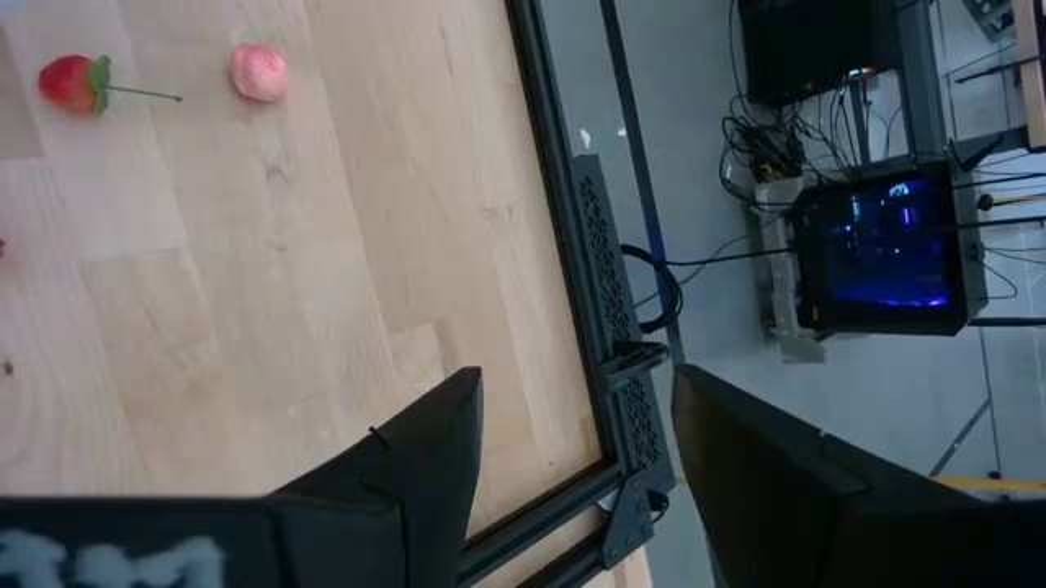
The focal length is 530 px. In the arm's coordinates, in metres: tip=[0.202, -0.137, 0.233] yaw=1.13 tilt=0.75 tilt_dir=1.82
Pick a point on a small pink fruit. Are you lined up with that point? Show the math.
Small pink fruit: pixel (255, 64)
Spot straight below the gripper: (292, 359)
Offset right in the picture ~ -0.032 m
Offset up in the picture ~ 0.160 m
Picture right, in the arm's axes = (cos(yaw), sin(yaw)) = (cos(1.13), sin(1.13)) = (0.427, 0.904)
Picture up, in the arm's axes = (-sin(yaw), cos(yaw)) = (-0.904, 0.427)
Move = offset right * picture right + offset up * picture up = -0.032 * (0.427, 0.904) + 0.160 * (-0.904, 0.427) = (-0.158, 0.039) m
New position = tip + move = (0.202, -0.137) + (-0.158, 0.039) = (0.044, -0.098) m
Length of the move = sqrt((-0.158)**2 + 0.039**2) = 0.163 m
Lined up (within 0.02 m)? 0.163 >= 0.02, so no
